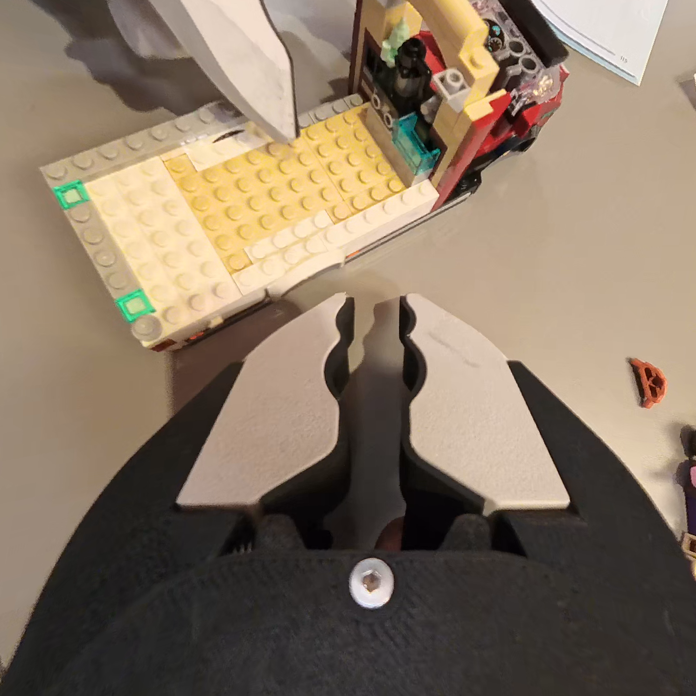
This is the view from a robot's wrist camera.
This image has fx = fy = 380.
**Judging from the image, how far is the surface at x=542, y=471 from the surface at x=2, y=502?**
15.7 centimetres

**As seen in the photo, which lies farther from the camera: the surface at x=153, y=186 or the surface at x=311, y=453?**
the surface at x=153, y=186

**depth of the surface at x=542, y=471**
6.7 centimetres

